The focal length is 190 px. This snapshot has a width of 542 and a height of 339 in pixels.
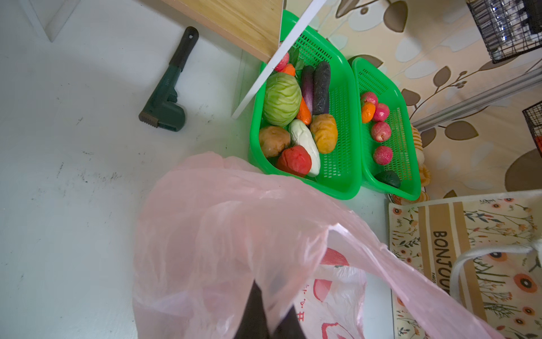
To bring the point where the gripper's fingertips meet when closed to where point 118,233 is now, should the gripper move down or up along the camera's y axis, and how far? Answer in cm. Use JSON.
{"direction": "down", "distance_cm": 3.1}

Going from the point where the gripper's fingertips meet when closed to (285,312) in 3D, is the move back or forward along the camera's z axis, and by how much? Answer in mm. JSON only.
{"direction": "back", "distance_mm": 30}

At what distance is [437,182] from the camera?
725 mm

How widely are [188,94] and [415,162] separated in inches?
24.97

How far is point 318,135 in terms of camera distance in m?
0.432

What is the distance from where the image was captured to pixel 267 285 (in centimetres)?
7.7

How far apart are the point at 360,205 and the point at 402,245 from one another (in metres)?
0.162

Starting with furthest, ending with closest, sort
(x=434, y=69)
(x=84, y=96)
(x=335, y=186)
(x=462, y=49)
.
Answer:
(x=434, y=69), (x=462, y=49), (x=335, y=186), (x=84, y=96)

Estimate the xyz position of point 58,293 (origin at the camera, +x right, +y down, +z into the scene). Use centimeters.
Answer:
(-24.5, 13.4, 21.8)

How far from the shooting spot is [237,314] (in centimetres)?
14.3

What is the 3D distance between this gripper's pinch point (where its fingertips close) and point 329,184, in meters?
0.367

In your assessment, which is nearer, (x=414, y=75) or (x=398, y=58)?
(x=398, y=58)

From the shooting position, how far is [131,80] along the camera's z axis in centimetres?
31.5

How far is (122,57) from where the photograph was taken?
1.037 feet

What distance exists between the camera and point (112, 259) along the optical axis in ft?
0.814

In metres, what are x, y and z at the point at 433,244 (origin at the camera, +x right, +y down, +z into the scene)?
(0.407, 0.176, 0.471)

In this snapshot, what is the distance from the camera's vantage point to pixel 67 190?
0.243 meters

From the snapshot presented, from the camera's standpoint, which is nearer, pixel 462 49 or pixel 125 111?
pixel 125 111

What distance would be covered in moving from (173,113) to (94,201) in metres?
0.159

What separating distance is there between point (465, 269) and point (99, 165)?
0.718 meters

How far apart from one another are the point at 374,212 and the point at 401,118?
311 millimetres

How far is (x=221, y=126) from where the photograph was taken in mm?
377

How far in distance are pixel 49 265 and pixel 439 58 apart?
36.16 inches

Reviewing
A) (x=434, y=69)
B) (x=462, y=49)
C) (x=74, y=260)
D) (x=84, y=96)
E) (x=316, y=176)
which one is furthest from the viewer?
(x=434, y=69)

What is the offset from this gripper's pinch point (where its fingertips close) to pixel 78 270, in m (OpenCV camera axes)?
(-0.234, 0.064, 0.136)

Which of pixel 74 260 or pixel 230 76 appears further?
pixel 230 76

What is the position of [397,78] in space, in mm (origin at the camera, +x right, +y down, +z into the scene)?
(421, -282, 624)
